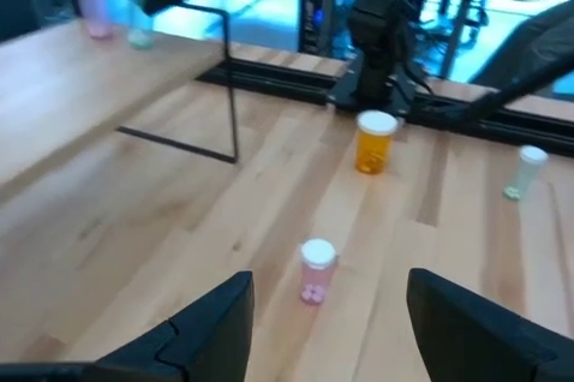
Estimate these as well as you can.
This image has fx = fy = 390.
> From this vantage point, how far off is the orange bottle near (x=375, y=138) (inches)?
18.2 inches.
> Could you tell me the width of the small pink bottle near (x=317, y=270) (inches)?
1.0 inches.
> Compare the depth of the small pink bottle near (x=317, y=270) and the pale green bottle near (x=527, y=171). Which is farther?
The pale green bottle.
